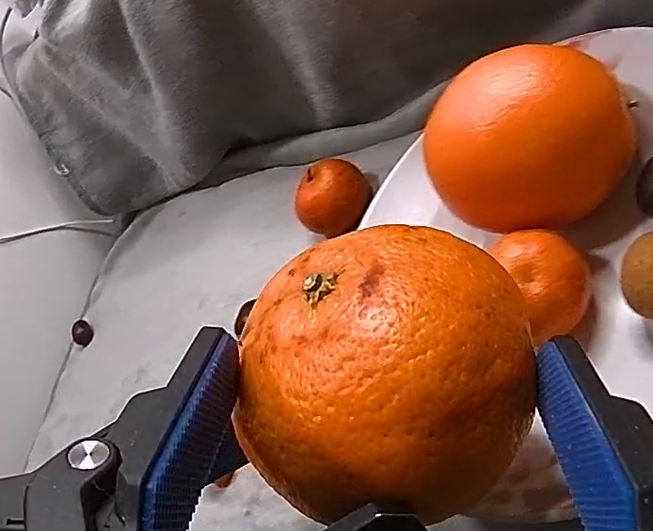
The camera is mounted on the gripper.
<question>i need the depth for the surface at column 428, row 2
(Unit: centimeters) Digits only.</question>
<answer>23.5</answer>
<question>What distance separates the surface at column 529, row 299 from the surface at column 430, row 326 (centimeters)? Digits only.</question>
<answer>7.1</answer>
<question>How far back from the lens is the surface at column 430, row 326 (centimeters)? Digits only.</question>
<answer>10.7</answer>
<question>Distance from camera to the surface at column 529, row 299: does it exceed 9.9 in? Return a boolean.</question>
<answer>False</answer>
